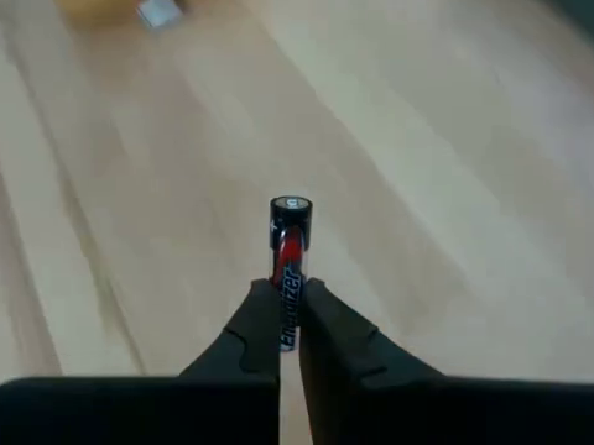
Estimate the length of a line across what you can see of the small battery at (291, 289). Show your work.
Actual size ≈ 3.8 cm
Edges: (291, 197), (291, 350)
Apparent size = 350 - 197 = 153 px
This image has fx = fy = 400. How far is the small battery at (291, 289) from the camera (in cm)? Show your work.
Distance from the camera = focal length * actual size / apparent size = 400 * 3.8 / 153 = 9.9 cm
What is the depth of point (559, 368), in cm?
20.2
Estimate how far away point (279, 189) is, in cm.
25.9
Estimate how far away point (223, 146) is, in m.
0.28
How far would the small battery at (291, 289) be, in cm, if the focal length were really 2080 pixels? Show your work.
Distance from the camera = focal length * actual size / apparent size = 2080 * 3.8 / 153 = 51.7 cm
